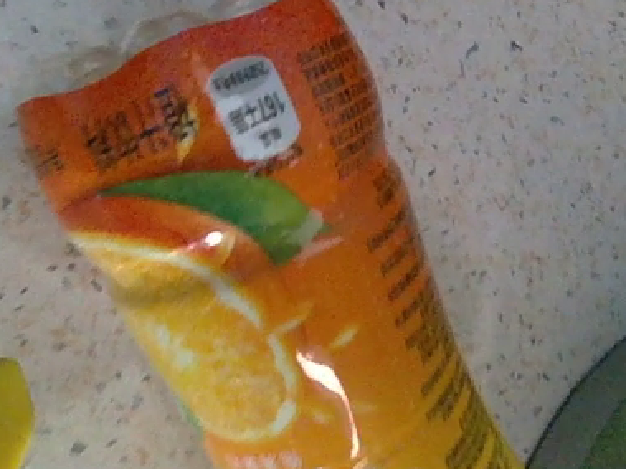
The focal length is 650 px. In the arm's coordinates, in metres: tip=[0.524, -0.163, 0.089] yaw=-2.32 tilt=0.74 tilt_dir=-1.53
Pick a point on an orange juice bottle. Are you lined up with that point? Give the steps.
Orange juice bottle: pixel (286, 326)
Spot straight below the gripper: (300, 371)
Offset right in the picture ≈ -0.003 m
Offset up in the picture ≈ 0.008 m
Picture right, in the arm's axes = (cos(yaw), sin(yaw)) = (cos(-2.32), sin(-2.32)) = (-0.681, -0.732)
Picture up, in the arm's axes = (-sin(yaw), cos(yaw)) = (0.732, -0.681)
Move = offset right × picture right + offset up × picture up = -0.003 × (-0.681, -0.732) + 0.008 × (0.732, -0.681) = (0.008, -0.003) m
Target = tip + move = (0.524, -0.163) + (0.008, -0.003) = (0.532, -0.166) m
Distance to move = √(0.008² + (-0.003)²) = 0.009 m
Lined up (within 0.02 m)? 0.009 < 0.02, so yes
